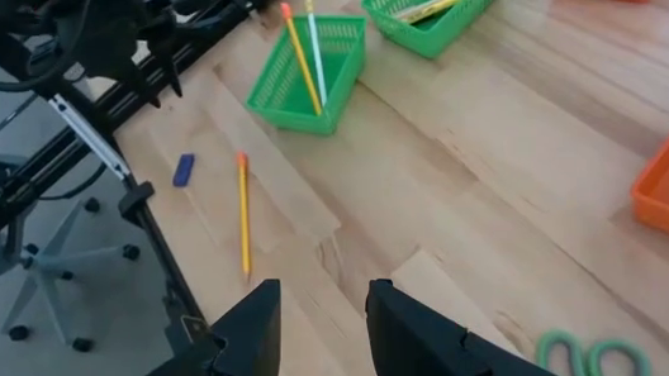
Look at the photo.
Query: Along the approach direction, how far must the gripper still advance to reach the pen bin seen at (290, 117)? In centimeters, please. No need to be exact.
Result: Close to 41cm.
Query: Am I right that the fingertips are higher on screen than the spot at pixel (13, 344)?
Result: Yes.
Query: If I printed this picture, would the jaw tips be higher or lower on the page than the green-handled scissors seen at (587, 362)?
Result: In the picture, the jaw tips appear higher than the green-handled scissors seen at (587, 362).
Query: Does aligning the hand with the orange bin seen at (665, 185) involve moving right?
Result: yes
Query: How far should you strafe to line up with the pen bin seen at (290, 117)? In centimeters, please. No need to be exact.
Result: 1cm left, more or less.
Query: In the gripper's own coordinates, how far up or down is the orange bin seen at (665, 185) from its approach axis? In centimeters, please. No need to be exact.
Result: It's 4cm down.
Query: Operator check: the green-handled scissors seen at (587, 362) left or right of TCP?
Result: Right!
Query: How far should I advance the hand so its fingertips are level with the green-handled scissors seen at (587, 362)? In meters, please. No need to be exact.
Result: I'd say 0.18m.
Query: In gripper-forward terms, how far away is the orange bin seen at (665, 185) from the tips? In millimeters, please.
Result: Still 253mm.
